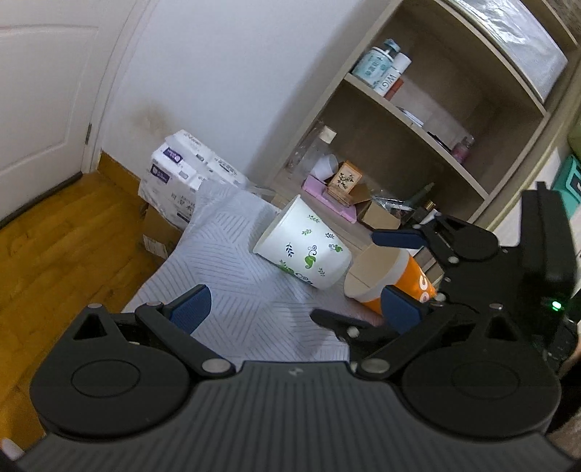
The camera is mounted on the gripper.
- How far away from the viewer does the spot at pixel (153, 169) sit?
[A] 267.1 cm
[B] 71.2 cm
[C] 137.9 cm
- B
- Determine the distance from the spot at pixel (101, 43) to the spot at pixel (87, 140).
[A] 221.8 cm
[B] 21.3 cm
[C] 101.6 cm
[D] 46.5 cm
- D
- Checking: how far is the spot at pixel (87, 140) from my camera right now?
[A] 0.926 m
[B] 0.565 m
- A
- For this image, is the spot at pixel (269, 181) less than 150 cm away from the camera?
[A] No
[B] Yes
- B
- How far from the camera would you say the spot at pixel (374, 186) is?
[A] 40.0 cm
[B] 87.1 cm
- B
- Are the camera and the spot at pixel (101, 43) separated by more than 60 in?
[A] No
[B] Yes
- A
